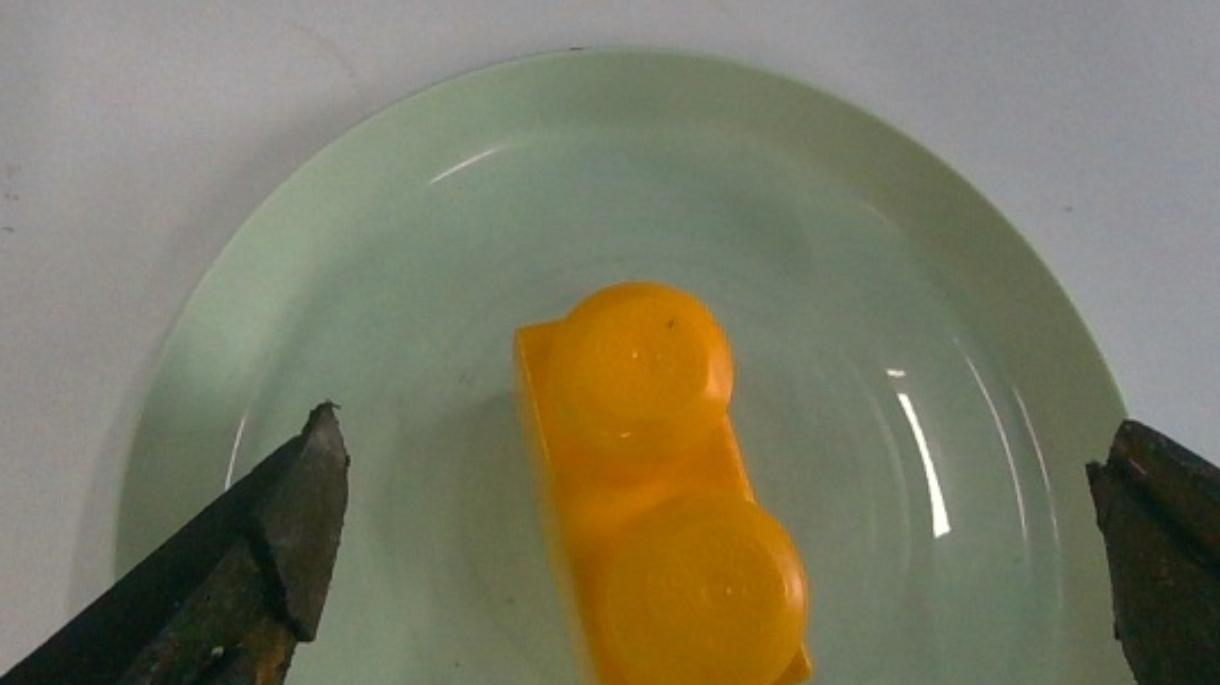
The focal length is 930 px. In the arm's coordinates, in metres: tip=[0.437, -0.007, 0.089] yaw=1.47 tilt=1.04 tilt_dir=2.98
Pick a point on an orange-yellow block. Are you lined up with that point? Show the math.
Orange-yellow block: at (661, 506)
Where the gripper would land if lowered vertically: (686, 523)
Offset right in the image ≈ -0.002 m
Offset up in the image ≈ 0.004 m
Image right, in the arm's axes = (cos(yaw), sin(yaw)) = (cos(1.47), sin(1.47)) = (0.101, 0.995)
Image up, in the arm's axes = (-sin(yaw), cos(yaw)) = (-0.995, 0.101)
Move = offset right * image right + offset up * image up = -0.002 * (0.101, 0.995) + 0.004 * (-0.995, 0.101) = (-0.004, -0.002) m
Target = tip + move = (0.437, -0.007) + (-0.004, -0.002) = (0.433, -0.009) m
Length of the move = sqrt((-0.004)^2 + (-0.002)^2) = 0.004 m
Lined up (within 0.02 m)? 0.004 < 0.02, so yes
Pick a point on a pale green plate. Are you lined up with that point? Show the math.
Pale green plate: at (342, 265)
Where the gripper would land if lowered vertically: (686, 523)
Offset right in the image ≈ -0.060 m
Offset up in the image ≈ 0.060 m
Image right, in the arm's axes = (cos(yaw), sin(yaw)) = (cos(1.47), sin(1.47)) = (0.101, 0.995)
Image up, in the arm's axes = (-sin(yaw), cos(yaw)) = (-0.995, 0.101)
Move = offset right * image right + offset up * image up = -0.060 * (0.101, 0.995) + 0.060 * (-0.995, 0.101) = (-0.066, -0.054) m
Target = tip + move = (0.437, -0.007) + (-0.066, -0.054) = (0.371, -0.061) m
Length of the move = sqrt((-0.066)^2 + (-0.054)^2) = 0.085 m
Lined up (within 0.02 m)? 0.085 >= 0.02, so no
